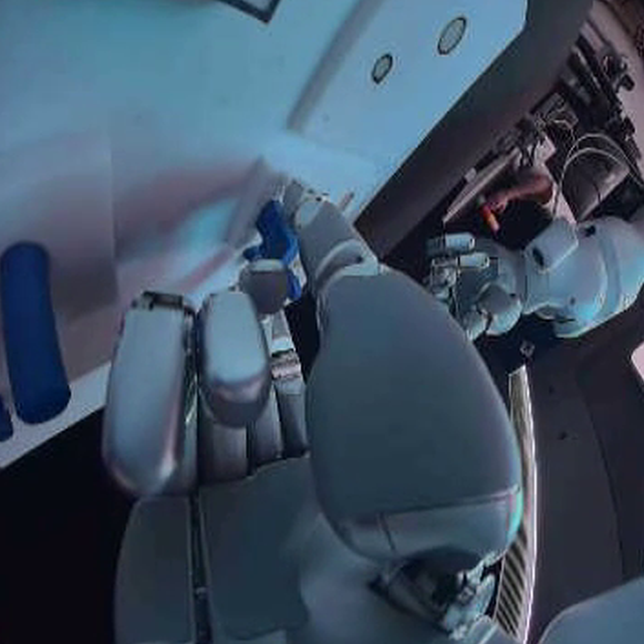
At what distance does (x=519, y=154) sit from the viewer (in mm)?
905

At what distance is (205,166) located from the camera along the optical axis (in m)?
0.081

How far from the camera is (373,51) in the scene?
0.074 metres

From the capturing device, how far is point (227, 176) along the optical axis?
0.306ft

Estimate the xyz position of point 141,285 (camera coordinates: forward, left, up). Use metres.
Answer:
(0.103, 0.091, 0.014)

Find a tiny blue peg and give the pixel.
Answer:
(2, 418)

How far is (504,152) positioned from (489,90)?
1231 millimetres

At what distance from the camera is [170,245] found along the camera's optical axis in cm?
10.1

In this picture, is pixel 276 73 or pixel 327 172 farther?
pixel 327 172

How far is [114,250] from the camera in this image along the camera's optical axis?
7.5 cm

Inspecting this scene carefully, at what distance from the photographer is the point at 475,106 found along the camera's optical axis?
0.191 meters

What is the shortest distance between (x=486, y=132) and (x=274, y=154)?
38.9cm

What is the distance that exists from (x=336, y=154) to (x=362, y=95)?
0.114 ft

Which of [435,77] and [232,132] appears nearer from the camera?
[232,132]

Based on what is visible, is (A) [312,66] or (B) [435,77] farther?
(B) [435,77]

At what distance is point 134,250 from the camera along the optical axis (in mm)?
85

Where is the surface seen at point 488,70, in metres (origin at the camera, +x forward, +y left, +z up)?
(0.138, -0.146, 0.175)

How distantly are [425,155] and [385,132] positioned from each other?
12.6 centimetres
